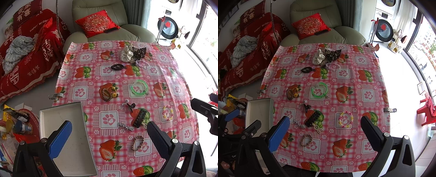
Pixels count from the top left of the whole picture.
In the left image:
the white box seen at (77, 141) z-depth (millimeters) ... 279
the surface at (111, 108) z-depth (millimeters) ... 352
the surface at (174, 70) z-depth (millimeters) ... 455
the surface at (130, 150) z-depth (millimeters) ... 266
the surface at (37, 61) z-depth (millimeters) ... 779
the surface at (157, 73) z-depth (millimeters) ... 437
